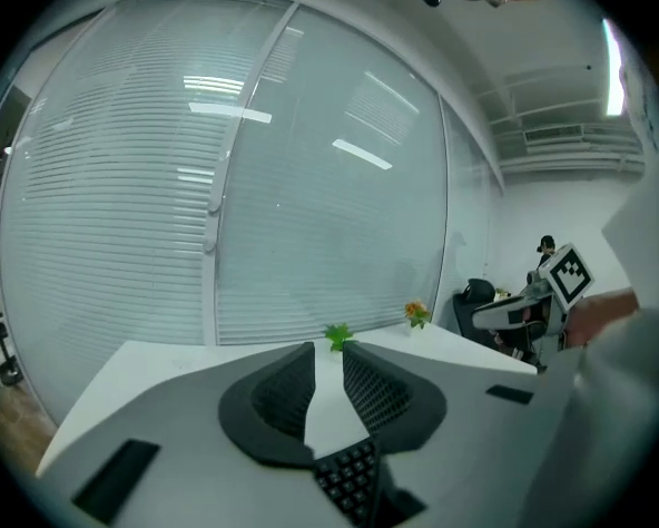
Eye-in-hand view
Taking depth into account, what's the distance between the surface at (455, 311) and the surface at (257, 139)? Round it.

164 cm.

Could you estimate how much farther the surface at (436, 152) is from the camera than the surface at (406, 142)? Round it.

13 cm.

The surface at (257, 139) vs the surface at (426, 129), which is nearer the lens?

The surface at (257, 139).

